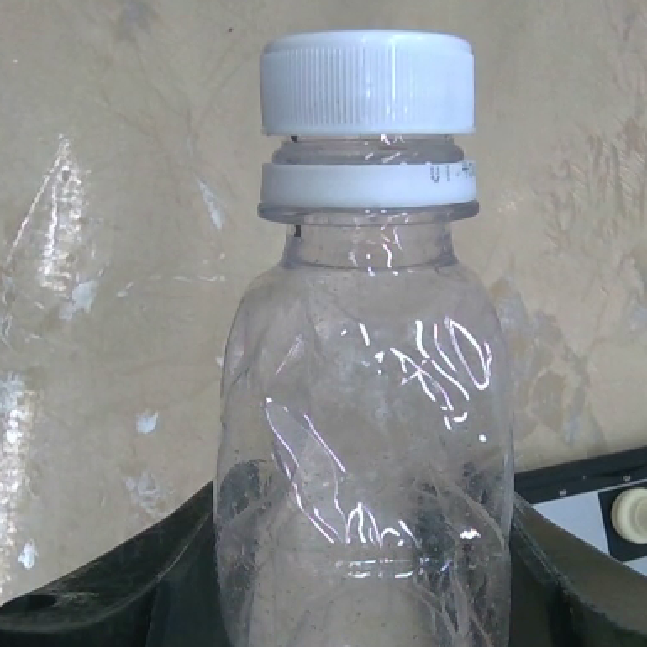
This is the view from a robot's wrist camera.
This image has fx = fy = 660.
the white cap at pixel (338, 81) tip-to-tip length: 2.8 centimetres
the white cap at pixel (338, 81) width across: 1.2 centimetres
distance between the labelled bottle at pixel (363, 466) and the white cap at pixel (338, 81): 4.8 centimetres
